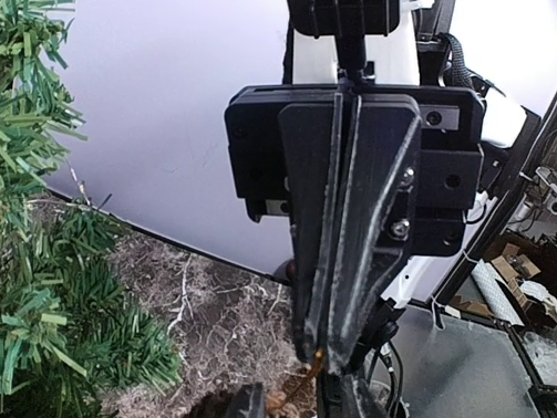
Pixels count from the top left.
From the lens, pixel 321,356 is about 0.083 m away.
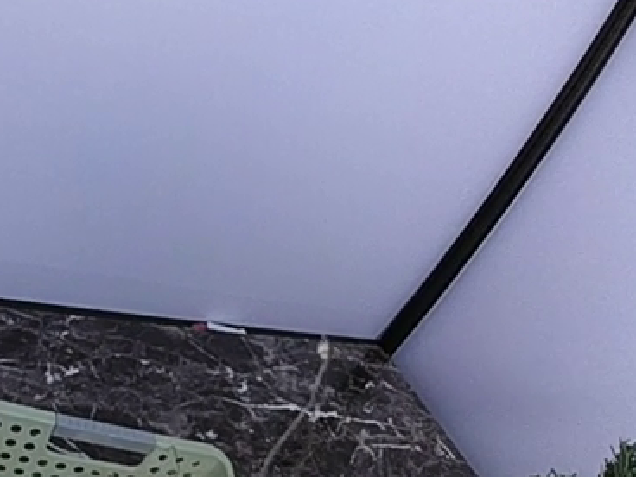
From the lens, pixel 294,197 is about 0.746 m away.
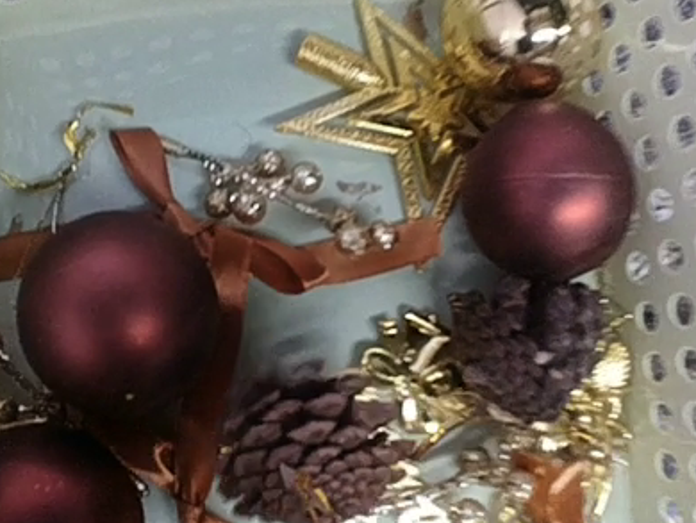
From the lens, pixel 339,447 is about 0.129 m away.
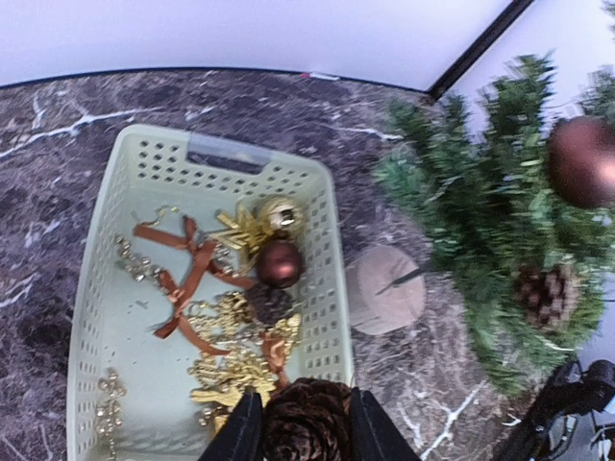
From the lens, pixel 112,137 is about 0.338 m away.
